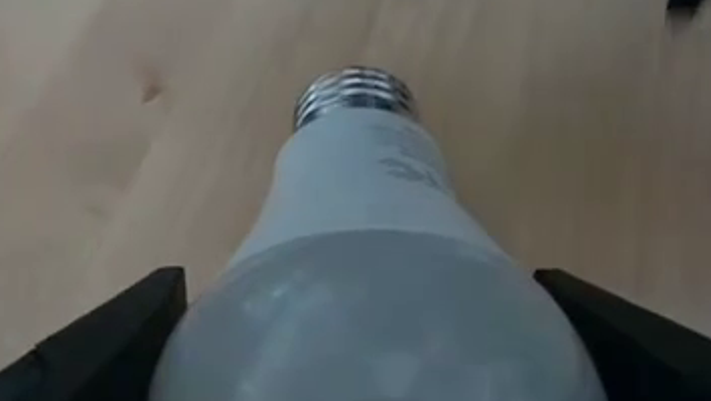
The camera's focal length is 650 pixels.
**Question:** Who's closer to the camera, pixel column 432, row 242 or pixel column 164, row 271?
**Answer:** Pixel column 432, row 242

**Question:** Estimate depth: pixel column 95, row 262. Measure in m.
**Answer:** 0.147 metres

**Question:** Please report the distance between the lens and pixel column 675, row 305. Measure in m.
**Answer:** 0.120 metres

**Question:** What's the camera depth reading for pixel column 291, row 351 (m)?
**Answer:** 0.067 metres

